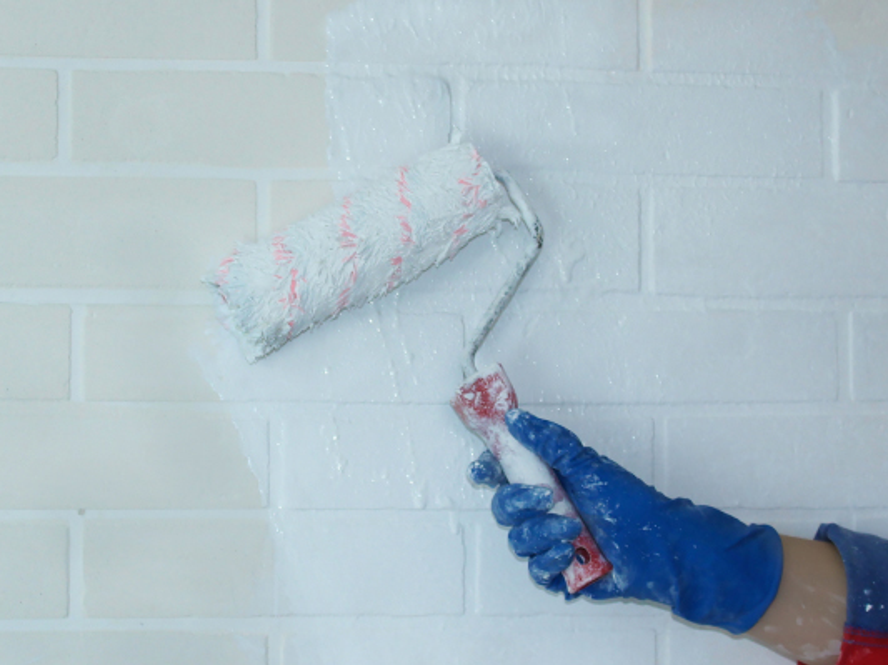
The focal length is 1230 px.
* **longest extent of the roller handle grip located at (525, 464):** 0.14m
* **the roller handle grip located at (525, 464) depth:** 0.70m
